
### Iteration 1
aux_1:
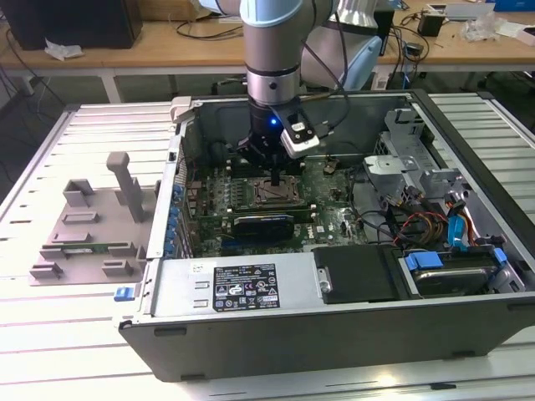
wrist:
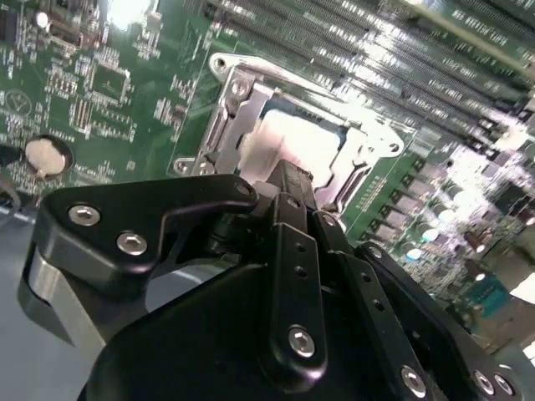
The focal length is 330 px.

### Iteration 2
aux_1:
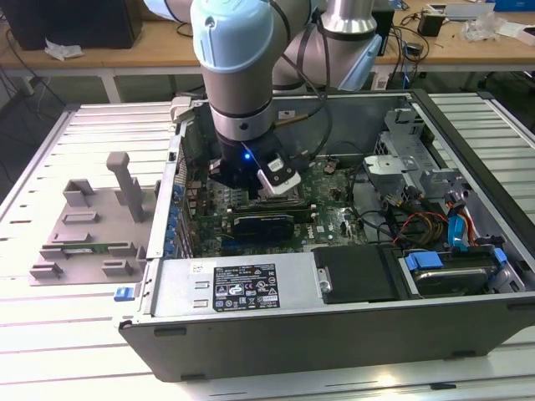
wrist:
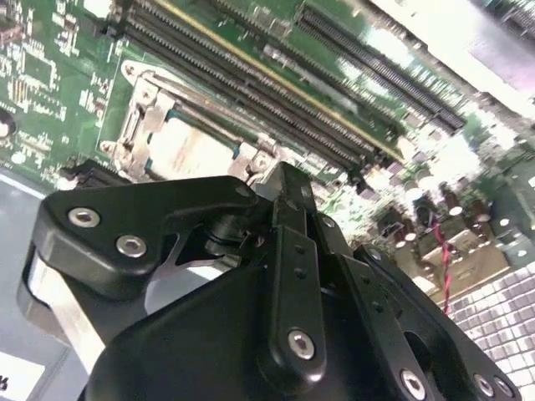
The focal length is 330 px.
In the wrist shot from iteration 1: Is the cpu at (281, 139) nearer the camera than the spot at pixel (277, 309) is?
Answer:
no
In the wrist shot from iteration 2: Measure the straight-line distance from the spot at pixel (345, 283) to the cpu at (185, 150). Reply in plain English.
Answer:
That's roughly 0.125 m.
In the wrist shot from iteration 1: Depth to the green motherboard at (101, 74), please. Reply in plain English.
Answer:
Maybe 0.156 m.
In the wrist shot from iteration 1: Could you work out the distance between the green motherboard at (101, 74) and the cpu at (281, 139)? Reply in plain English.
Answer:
Just about 0.091 m.
